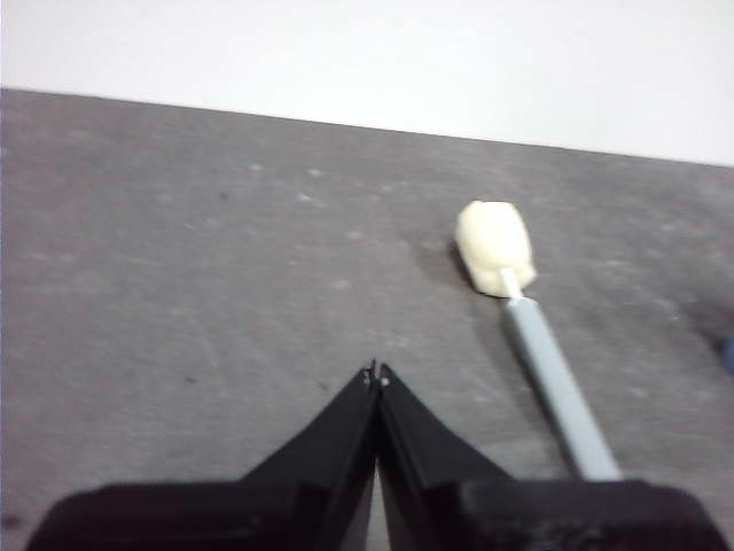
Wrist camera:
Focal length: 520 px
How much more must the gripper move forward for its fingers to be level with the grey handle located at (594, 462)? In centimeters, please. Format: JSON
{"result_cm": 10.0}
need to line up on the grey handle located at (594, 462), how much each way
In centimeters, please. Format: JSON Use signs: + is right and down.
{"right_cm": 11.1, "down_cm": 10.9}
